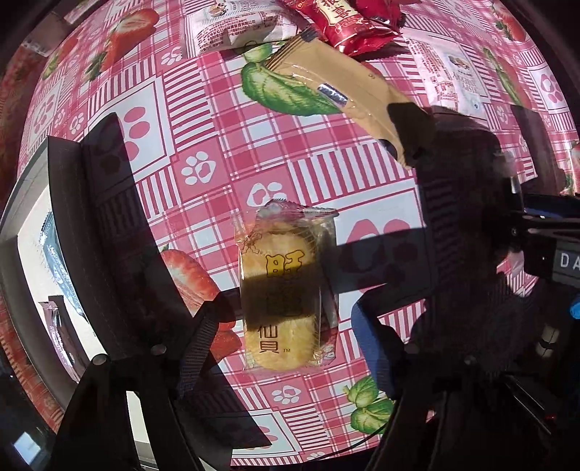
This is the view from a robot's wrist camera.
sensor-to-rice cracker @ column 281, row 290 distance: 10.3 cm.
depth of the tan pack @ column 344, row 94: 9.2 cm.
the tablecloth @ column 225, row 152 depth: 10.6 cm.
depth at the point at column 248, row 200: 11.0 cm.
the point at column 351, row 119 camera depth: 10.3 cm.
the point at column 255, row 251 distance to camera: 10.1 cm.
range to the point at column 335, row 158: 10.7 cm.
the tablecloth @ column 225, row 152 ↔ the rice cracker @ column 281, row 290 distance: 7.5 cm.
